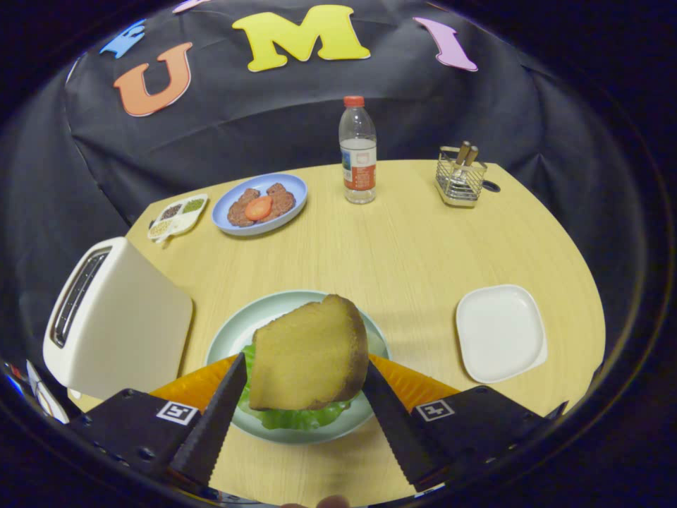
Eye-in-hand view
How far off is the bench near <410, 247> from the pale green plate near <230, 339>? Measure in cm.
About 29.9 cm
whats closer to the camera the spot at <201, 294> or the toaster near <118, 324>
The toaster near <118, 324>
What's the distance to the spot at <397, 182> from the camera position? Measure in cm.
About 49.5 cm
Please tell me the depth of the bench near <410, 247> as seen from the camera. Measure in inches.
About 13.8 in
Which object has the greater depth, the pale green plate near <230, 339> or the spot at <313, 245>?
The spot at <313, 245>
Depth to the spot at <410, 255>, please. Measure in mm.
About 338 mm
